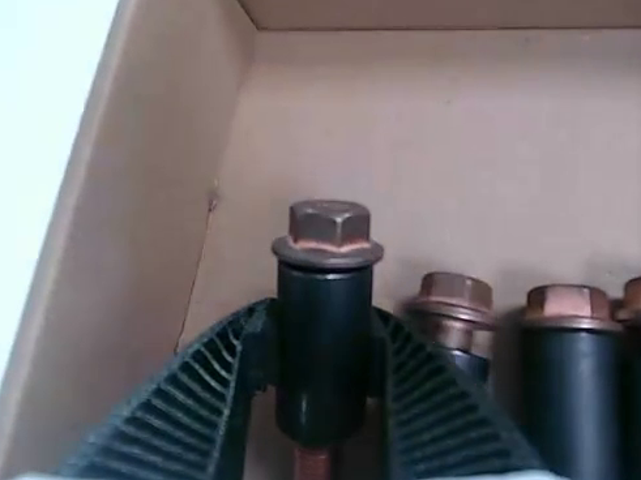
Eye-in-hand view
At what distance from the camera does the cardboard box seen at (109, 211) appear?
A) 5 inches
B) 10 inches
C) 21 inches
Answer: A
Estimate the distance from the camera to the surface at (435, 389).
A) 9 inches
B) 4 inches
Answer: B
camera to the sleeved bolt seen at (327, 264) distance pls
A) 9 inches
B) 2 inches
C) 5 inches
Answer: C
Which would the camera see as farther away: the surface at (624, 373) or the surface at (303, 81)?
A) the surface at (624, 373)
B) the surface at (303, 81)
Answer: B
Distance of the surface at (417, 376) from the lens?
A) 2 inches
B) 4 inches
Answer: B
Depth estimate for the surface at (312, 142), please.
A) 2 inches
B) 12 inches
C) 6 inches
D) 3 inches
Answer: C
What's the extra depth of the surface at (4, 114) beyond the surface at (80, 245)? Round it.
Answer: 3 inches.
